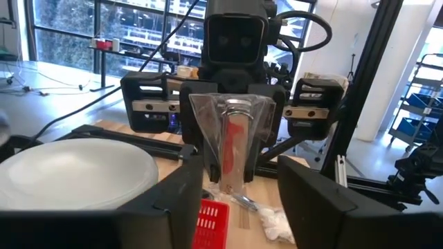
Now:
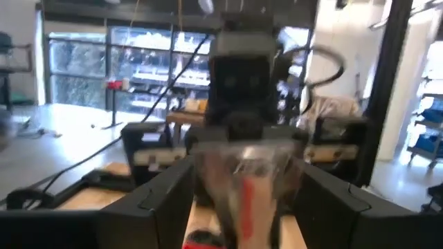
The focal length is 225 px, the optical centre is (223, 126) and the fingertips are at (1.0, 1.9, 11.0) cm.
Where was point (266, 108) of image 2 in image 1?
[254, 69]
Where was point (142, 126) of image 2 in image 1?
[140, 75]
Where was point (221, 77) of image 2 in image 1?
[214, 35]
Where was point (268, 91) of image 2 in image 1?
[258, 52]
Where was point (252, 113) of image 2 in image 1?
[240, 71]
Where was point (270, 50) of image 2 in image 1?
[263, 12]
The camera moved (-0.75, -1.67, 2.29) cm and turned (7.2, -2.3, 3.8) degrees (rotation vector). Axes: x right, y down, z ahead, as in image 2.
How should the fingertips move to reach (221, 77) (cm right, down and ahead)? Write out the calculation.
Match in image 1: (214, 35)
Lens distortion: small, but there's too little parallax to triangulate reliably
Depth ≈ 16.9 cm
Right of the camera = (x − centre x) × depth ÷ focal length = (221 − 223) × 16.9 ÷ 225 = -0.2 cm
Down from the camera = (y − centre y) × depth ÷ focal length = (77 − 126) × 16.9 ÷ 225 = -3.7 cm
From the fingertips = (right, down, depth) − fingertips = (-0.2, -3.7, 16.9) − (1.0, 1.9, 11.0) = (-1.2, -5.6, 5.9) cm
Is that point where the fingertips would close? no
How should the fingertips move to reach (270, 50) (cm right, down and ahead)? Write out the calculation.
Match in image 1: (263, 12)
Lens distortion: small
With the camera's turn undone = (263, 12) rotated by (-7.2, 2.3, -3.8) degrees = (264, 42)
Parallax in y = 42 − 50 = -8 px, too small to triangulate
Depth ≈ 16.7 cm
Right of the camera = (x − centre x) × depth ÷ focal length = (270 − 223) × 16.7 ÷ 225 = 3.5 cm
Down from the camera = (y − centre y) × depth ÷ focal length = (50 − 126) × 16.7 ÷ 225 = -5.6 cm
From the fingertips = (right, down, depth) − fingertips = (3.5, -5.6, 16.7) − (1.0, 1.9, 11.0) = (2.5, -7.5, 5.7) cm
Is that point where the fingertips would close? no
